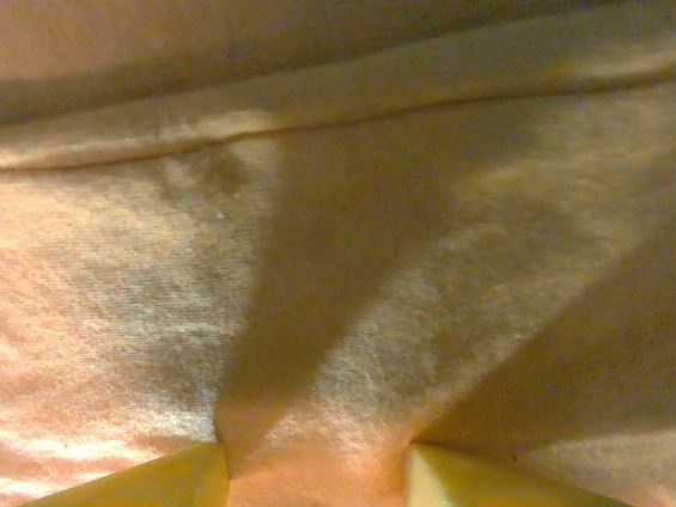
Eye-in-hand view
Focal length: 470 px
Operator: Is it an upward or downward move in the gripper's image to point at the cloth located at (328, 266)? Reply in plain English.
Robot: Up, as the camera sees it.
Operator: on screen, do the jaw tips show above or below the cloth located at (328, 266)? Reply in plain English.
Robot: In the camera image, the jaw tips are below the cloth located at (328, 266).
